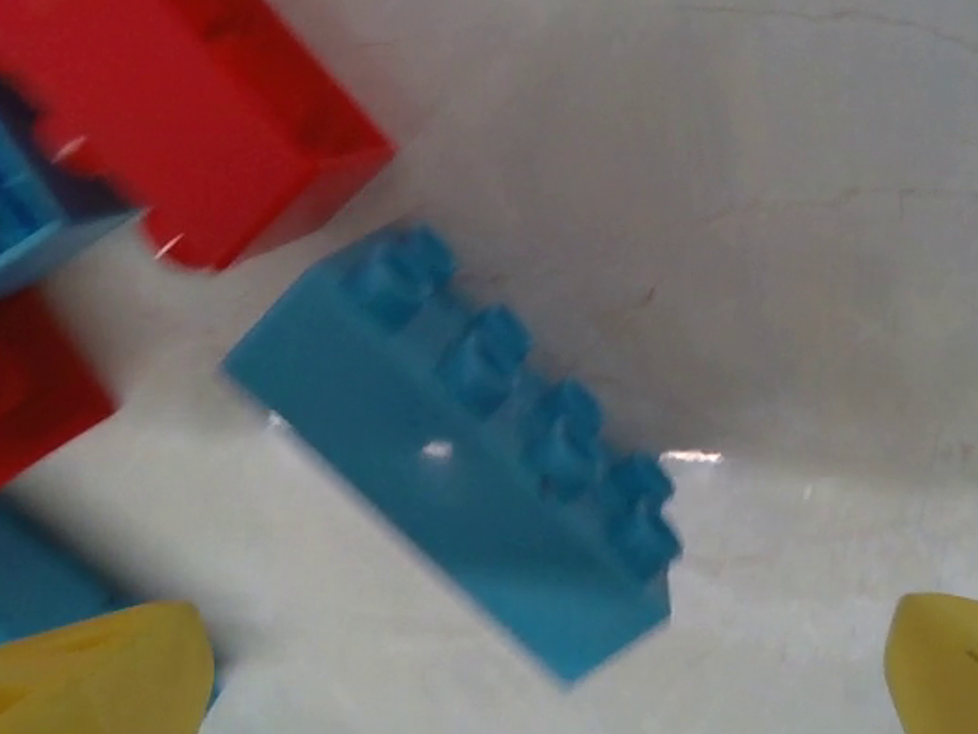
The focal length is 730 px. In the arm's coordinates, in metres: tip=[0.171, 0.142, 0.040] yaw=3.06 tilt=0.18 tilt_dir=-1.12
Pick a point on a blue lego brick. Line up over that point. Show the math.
Blue lego brick: at (468, 451)
Going straight down, the gripper lands at: (547, 615)
Gap right in the picture ≈ -0.009 m
Gap up in the picture ≈ 0.023 m
Picture right, in the arm's axes = (cos(yaw), sin(yaw)) = (cos(3.06), sin(3.06)) = (-0.997, 0.082)
Picture up, in the arm's axes = (-sin(yaw), cos(yaw)) = (-0.082, -0.997)
Move = gap right · picture right + gap up · picture up = -0.009 · (-0.997, 0.082) + 0.023 · (-0.082, -0.997) = (0.007, -0.024) m
New position = tip + move = (0.171, 0.142) + (0.007, -0.024) = (0.178, 0.118) m
Distance to move = √(0.007² + (-0.024)²) = 0.025 m
Lined up before the move (within 0.02 m)? 0.025 ≥ 0.02, so no
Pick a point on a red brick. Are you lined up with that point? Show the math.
Red brick: at (170, 79)
Going straight down, the gripper lands at: (547, 615)
Gap right in the picture ≈ -0.041 m
Gap up in the picture ≈ 0.068 m
Picture right, in the arm's axes = (cos(yaw), sin(yaw)) = (cos(3.06), sin(3.06)) = (-0.997, 0.082)
Picture up, in the arm's axes = (-sin(yaw), cos(yaw)) = (-0.082, -0.997)
Move = gap right · picture right + gap up · picture up = -0.041 · (-0.997, 0.082) + 0.068 · (-0.082, -0.997) = (0.035, -0.071) m
New position = tip + move = (0.171, 0.142) + (0.035, -0.071) = (0.206, 0.071) m
Distance to move = √(0.035² + (-0.071)²) = 0.079 m
Lined up (within 0.02 m)? 0.079 ≥ 0.02, so no
